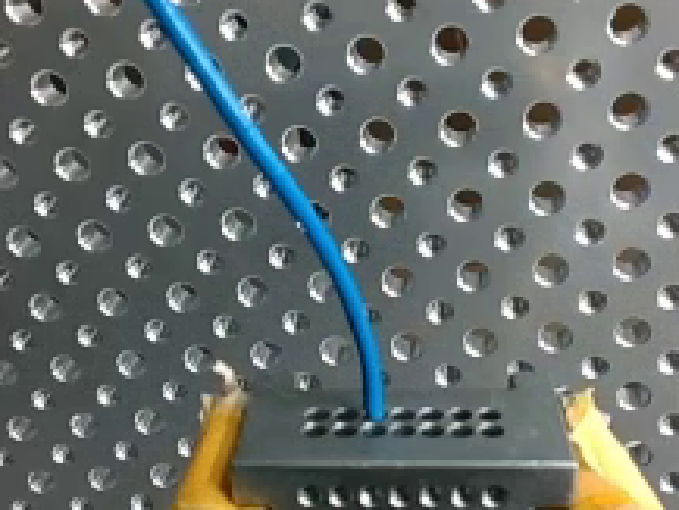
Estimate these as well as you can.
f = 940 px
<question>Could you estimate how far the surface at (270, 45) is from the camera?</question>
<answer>228 mm</answer>
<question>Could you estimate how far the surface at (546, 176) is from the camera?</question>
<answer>231 mm</answer>
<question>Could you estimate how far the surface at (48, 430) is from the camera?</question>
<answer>288 mm</answer>
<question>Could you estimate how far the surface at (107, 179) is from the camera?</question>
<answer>249 mm</answer>
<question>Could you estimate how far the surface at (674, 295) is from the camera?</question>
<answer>243 mm</answer>
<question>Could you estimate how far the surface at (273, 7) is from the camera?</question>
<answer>224 mm</answer>
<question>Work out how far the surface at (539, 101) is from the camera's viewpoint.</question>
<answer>228 mm</answer>
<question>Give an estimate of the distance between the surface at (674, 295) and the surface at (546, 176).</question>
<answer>49 mm</answer>
